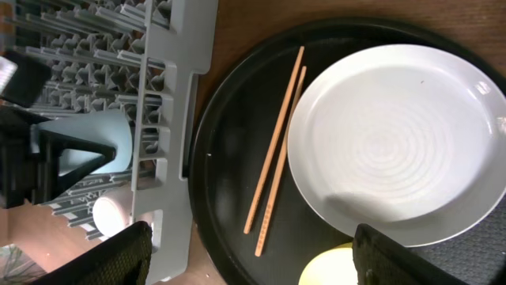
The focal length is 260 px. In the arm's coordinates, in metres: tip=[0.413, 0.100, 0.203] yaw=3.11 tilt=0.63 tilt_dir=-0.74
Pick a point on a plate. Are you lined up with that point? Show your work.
Plate: at (398, 138)
Where the gripper would land if lowered straight down: (344, 168)
Error right in the image ≈ 0.049 m
Error up in the image ≈ 0.033 m
Image right, in the arm's axes = (cos(yaw), sin(yaw)) = (cos(3.11), sin(3.11)) = (-1.000, 0.032)
Image up, in the arm's axes = (-sin(yaw), cos(yaw)) = (-0.032, -1.000)
Move = error right · image right + error up · image up = 0.049 · (-1.000, 0.032) + 0.033 · (-0.032, -1.000) = (-0.050, -0.031) m
New position = tip + move = (0.413, 0.100) + (-0.050, -0.031) = (0.363, 0.069) m
Length of the move = √((-0.050)² + (-0.031)²) = 0.059 m
Lined up (within 0.02 m)? 0.059 ≥ 0.02, so no
